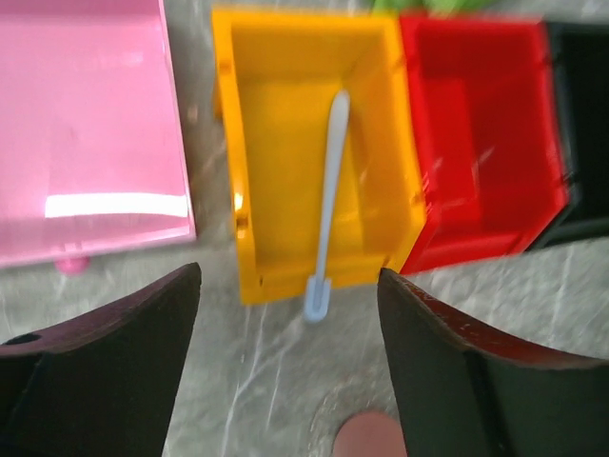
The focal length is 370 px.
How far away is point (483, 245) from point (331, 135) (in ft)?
0.486

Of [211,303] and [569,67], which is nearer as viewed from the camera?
[211,303]

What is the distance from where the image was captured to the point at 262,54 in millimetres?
251

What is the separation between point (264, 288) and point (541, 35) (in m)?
0.274

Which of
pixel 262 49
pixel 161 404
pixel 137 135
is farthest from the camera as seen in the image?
pixel 137 135

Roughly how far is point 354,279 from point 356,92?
0.469ft

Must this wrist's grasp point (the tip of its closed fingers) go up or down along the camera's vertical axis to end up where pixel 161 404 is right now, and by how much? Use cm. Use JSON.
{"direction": "down", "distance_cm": 3.4}

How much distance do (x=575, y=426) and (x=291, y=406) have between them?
10.83 inches

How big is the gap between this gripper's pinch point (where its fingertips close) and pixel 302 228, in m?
0.150

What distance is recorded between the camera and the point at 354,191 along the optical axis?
1.022 feet

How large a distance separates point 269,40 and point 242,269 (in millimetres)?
146

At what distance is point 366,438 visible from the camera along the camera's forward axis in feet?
0.997

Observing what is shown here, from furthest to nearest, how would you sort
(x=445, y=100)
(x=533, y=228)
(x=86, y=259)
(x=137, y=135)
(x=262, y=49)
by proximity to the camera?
(x=445, y=100)
(x=533, y=228)
(x=137, y=135)
(x=262, y=49)
(x=86, y=259)

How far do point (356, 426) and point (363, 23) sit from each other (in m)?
0.300

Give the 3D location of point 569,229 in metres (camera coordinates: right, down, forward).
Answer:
(0.231, -0.001, 0.320)

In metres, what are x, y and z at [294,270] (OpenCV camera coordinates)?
(-0.006, 0.027, 0.252)

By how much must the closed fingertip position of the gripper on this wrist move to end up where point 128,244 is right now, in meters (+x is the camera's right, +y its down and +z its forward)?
(-0.109, -0.009, 0.095)

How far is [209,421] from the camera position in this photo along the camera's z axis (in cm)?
27.6

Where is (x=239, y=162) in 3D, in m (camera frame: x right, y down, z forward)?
(-0.036, -0.039, 0.212)

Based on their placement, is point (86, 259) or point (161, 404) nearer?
point (161, 404)

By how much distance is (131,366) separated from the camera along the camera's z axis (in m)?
0.091

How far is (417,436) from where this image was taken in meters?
0.097

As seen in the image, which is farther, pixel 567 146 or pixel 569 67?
pixel 569 67

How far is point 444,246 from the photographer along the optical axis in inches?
11.13

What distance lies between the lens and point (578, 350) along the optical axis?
371 mm

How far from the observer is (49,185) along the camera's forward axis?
25.3cm

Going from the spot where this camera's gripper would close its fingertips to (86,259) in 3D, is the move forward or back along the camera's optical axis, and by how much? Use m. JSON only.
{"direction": "forward", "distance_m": 0.076}
